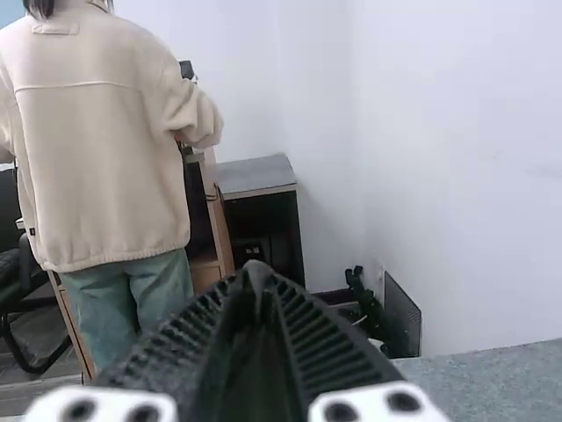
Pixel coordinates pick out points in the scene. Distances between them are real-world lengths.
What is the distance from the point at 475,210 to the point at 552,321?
0.829ft

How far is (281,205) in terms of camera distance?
156.4cm

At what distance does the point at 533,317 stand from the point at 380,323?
2.678ft

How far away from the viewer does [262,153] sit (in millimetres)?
1624

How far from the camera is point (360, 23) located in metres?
1.233

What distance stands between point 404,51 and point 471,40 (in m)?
0.272

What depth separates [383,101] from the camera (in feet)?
3.859

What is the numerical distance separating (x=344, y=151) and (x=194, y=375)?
5.049 feet

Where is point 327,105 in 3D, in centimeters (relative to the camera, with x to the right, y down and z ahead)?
(19.5, -38.3, 151.1)

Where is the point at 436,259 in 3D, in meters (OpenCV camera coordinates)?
(0.415, 0.138, 1.037)

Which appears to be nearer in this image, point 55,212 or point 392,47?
point 55,212

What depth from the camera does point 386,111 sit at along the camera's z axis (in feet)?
3.806

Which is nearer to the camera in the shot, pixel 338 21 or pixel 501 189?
pixel 501 189

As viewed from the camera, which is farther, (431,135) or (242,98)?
(242,98)

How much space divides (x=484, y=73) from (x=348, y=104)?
0.784m

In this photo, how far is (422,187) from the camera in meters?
1.036

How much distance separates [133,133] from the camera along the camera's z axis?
0.878 meters

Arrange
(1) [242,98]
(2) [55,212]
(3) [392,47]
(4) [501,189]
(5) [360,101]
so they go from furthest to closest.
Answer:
(1) [242,98] > (5) [360,101] > (3) [392,47] > (2) [55,212] > (4) [501,189]

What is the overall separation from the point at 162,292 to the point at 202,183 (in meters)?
0.344

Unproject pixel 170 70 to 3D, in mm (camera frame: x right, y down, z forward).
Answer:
(-237, -303, 897)

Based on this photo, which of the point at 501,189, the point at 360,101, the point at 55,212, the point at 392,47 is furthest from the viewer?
the point at 360,101

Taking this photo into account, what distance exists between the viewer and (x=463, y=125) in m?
0.825

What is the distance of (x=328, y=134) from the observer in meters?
1.555
